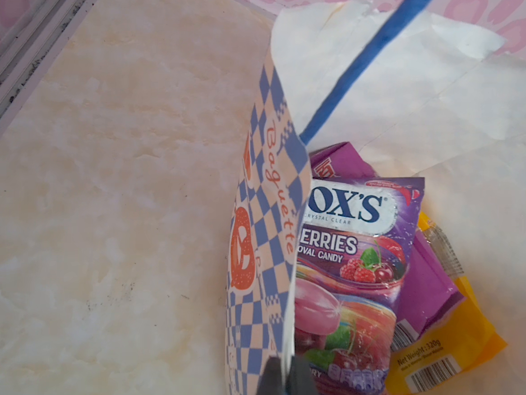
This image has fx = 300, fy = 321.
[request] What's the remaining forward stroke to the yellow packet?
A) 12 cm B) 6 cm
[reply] A
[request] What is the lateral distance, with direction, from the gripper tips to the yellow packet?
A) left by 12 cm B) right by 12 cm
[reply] B
